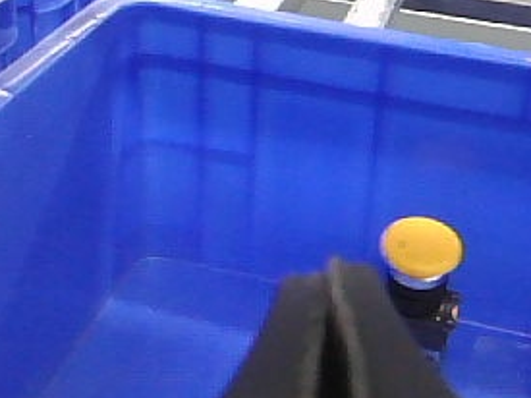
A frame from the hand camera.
To slip past the yellow button at 421,248 without contact, should the gripper travel along the left or right part of the frame?
[A] right
[B] left

[B]

Would you need to subtract from the yellow button at 421,248's x-coordinate to reach the centre's x?
[A] yes
[B] no

[A]

